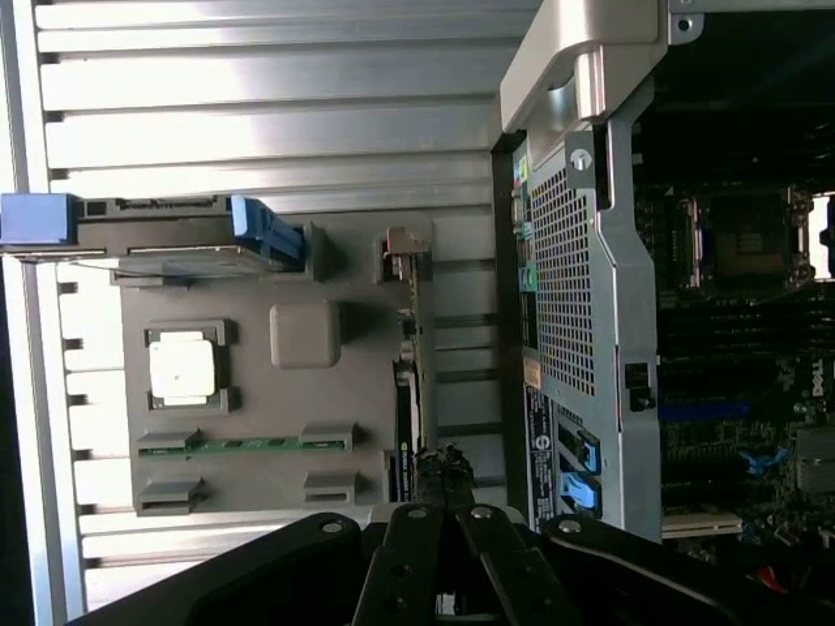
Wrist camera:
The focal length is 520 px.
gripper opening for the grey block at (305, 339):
3.0 centimetres
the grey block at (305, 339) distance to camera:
22.2 centimetres
